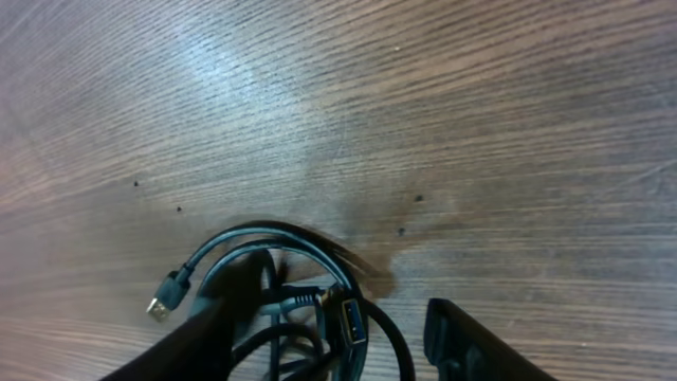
[request] left or right for the blue socket near (357, 325)
[reply] Right
[request] Is moving up or moving down in the wrist cam view what aims the gripper at the blue socket near (357, 325)?
[reply] Down
[request] Give the lateral move that would center the gripper on the USB plug near (164, 303). (Unit: inches)
[reply] Left: 4.6 inches
[request] Tell me the along-axis distance from the gripper's tips to the USB plug near (164, 303). (Unit: inches)
[reply] 4.1 inches
[request] Looking down the gripper's axis, how far ahead of the tips is the blue socket near (357, 325) (inches)?
[reply] 1.8 inches
